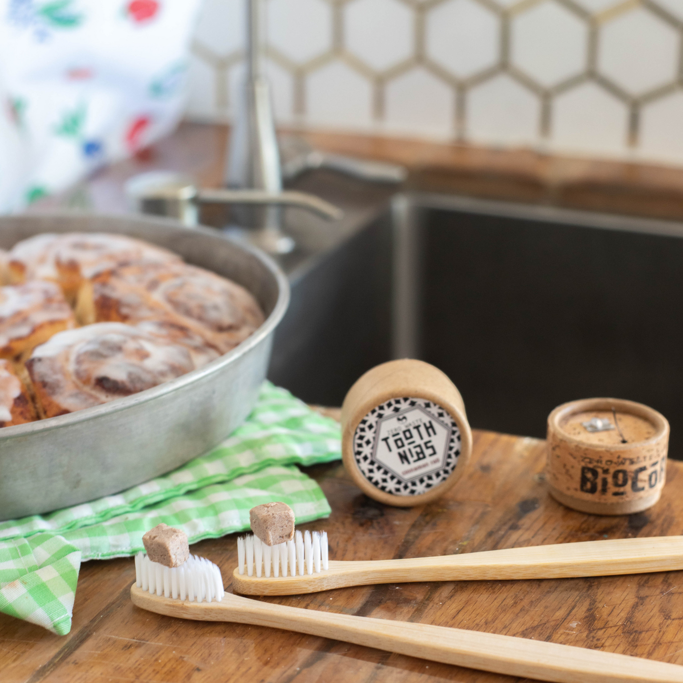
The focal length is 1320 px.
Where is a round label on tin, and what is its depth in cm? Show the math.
Pixel: (406, 445)
Endpoints: (354, 453), (460, 438)
Size in pixels = √((460 - 354)² + (453 - 438)²) = 107 px
True size ≈ 3.9 cm
Depth = focal length × true size / size in pixels = 1320 × 3.9 / 107 = 48.1 cm
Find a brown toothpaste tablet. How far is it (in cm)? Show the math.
Pixel: (167, 546)
Endpoints: (145, 534), (188, 557)
Size in pixels = √((188 - 145)² + (557 - 534)²) = 49 px
True size ≈ 1.6 cm
Depth = focal length × true size / size in pixels = 1320 × 1.6 / 49 = 43.1 cm
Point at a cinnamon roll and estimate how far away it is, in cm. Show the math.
Pixel: (173, 301)
Endpoints: (82, 288), (262, 315)
Size in pixels = √((262 - 82)² + (315 - 288)²) = 182 px
True size ≈ 7.6 cm
Depth = focal length × true size / size in pixels = 1320 × 7.6 / 182 = 55.1 cm
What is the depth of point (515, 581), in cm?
45.0
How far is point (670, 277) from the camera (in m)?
0.749
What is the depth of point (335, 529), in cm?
47.6
